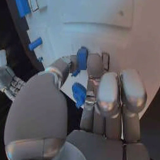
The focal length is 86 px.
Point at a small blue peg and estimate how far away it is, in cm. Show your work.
Position in the image: (79, 95)
Edges: (79, 82), (79, 107)
Size in pixels = 107 - 82 = 25 px
Actual size ≈ 6.5 cm
Distance from the camera = focal length · actual size / size in pixels = 86 · 6.5 / 25 = 22.4 cm
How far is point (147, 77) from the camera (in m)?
0.086
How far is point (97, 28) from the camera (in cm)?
9.9
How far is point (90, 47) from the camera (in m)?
0.122
